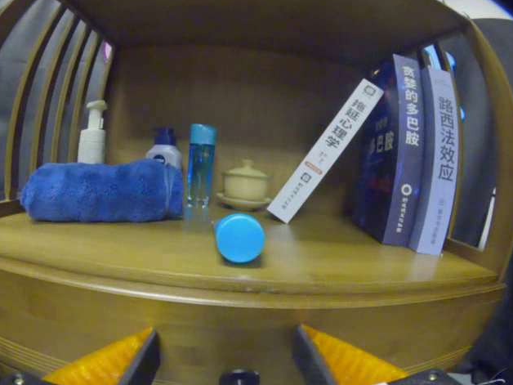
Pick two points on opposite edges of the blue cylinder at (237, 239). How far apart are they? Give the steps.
Actual size ≈ 3.0 cm
Opposite edges: (216, 239), (265, 239)
Size in pixels = 265 - 216 = 49 px
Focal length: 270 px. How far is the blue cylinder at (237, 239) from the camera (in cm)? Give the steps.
Depth = focal length × actual size / size in pixels = 270 × 3.0 / 49 = 16.5 cm
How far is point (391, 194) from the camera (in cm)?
25.0
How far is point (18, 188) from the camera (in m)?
0.243
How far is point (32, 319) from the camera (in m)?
0.134
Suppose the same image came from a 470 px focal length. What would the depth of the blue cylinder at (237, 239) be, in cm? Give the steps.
Depth = focal length × actual size / size in pixels = 470 × 3.0 / 49 = 28.8 cm
